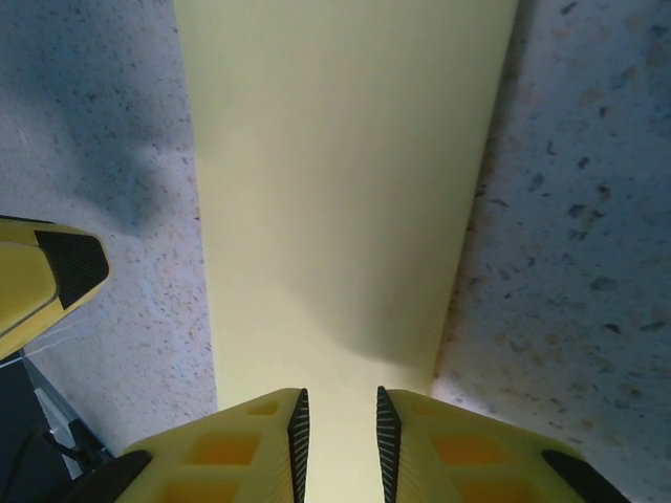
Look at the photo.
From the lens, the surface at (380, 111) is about 86 mm away.
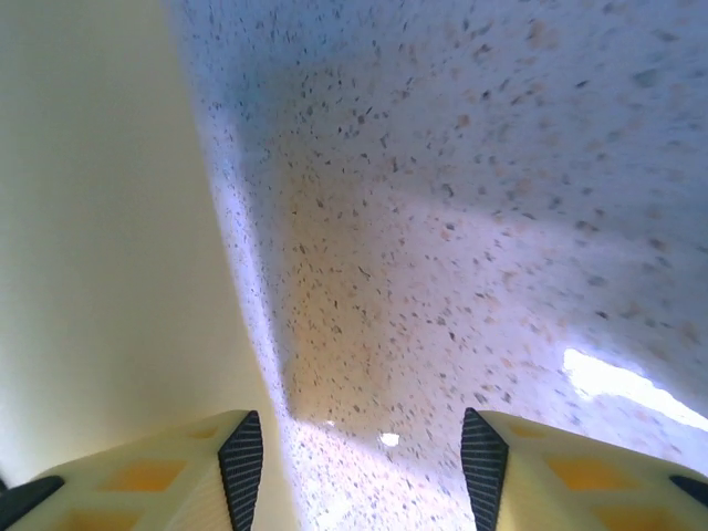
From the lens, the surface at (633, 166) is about 89 mm away.
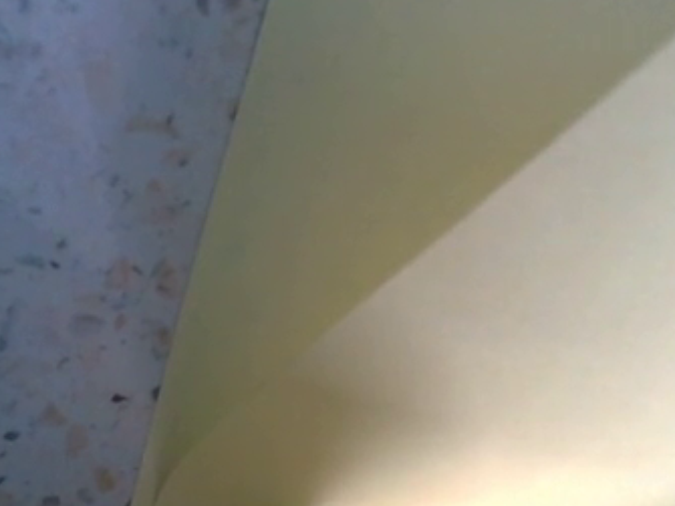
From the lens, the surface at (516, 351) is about 103 mm away.
